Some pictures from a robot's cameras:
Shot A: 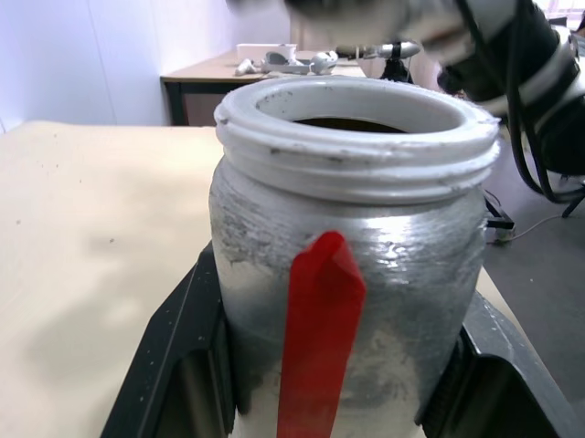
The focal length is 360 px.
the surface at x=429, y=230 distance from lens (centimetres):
5.3
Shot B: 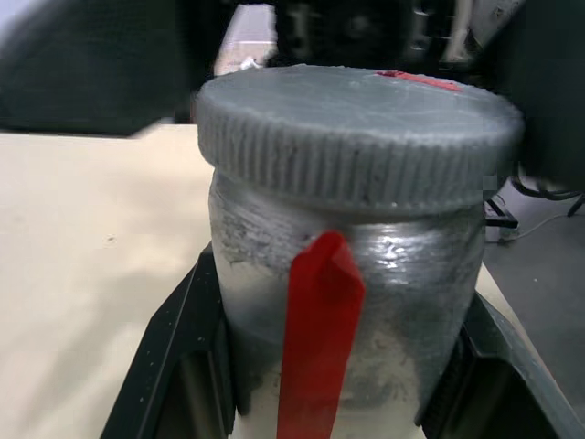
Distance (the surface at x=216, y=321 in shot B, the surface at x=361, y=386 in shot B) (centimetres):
2.6
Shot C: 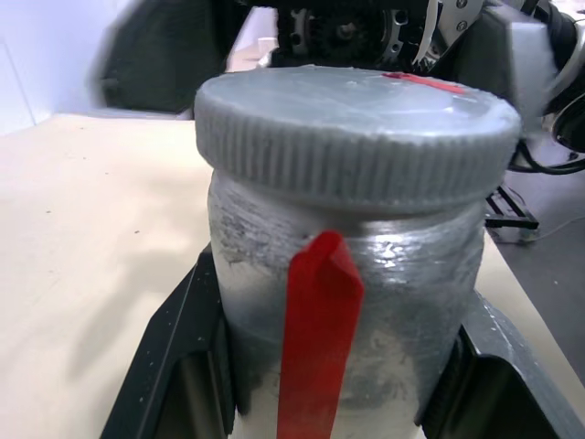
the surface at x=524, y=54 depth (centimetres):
8.1
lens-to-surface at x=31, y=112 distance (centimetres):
69.0
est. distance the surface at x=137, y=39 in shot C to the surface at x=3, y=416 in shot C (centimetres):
25.5
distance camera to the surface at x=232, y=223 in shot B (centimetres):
5.8
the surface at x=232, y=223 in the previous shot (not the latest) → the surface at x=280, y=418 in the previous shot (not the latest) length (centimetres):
3.5
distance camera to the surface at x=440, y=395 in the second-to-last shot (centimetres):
6.4
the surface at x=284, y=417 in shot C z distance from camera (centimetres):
6.2
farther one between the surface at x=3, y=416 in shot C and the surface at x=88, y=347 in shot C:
surface at x=88, y=347 in shot C
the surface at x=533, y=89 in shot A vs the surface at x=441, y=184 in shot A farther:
surface at x=533, y=89 in shot A
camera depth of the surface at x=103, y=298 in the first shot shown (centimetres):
25.4
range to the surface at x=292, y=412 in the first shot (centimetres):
6.1
